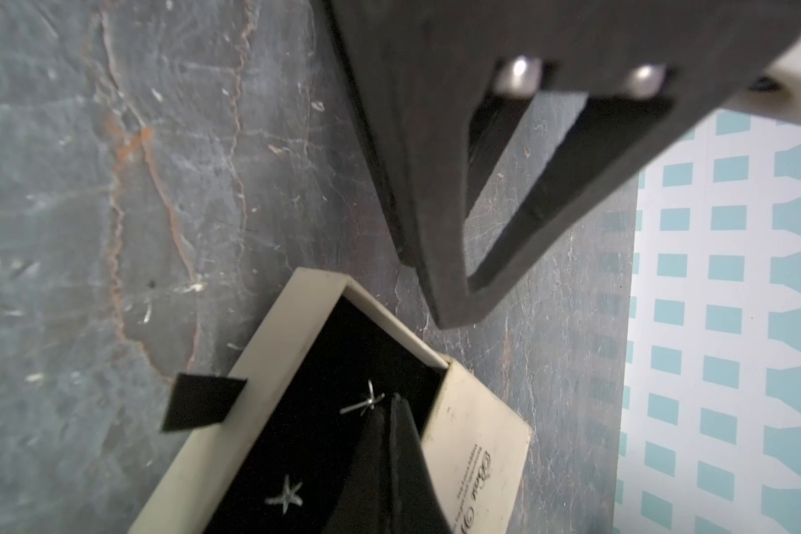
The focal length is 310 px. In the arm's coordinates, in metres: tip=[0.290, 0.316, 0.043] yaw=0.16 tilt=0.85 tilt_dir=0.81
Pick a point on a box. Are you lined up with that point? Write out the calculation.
Box: at (478, 440)
Where the gripper would land if it went straight down: (332, 399)
Error right in the image ~ 0.046 m
Error up in the image ~ -0.017 m
Image right, in the arm's axes = (cos(yaw), sin(yaw)) = (cos(0.16), sin(0.16)) = (0.987, 0.159)
Image up, in the arm's axes = (-sin(yaw), cos(yaw)) = (-0.159, 0.987)
Move = error right * image right + error up * image up = 0.046 * (0.987, 0.159) + (-0.017) * (-0.159, 0.987) = (0.048, -0.009) m
Goal = tip + move = (0.290, 0.316) + (0.048, -0.009) = (0.338, 0.307) m
Distance to move = sqrt(0.048**2 + (-0.009)**2) = 0.049 m
Lined up (within 0.02 m)? 0.049 >= 0.02, so no
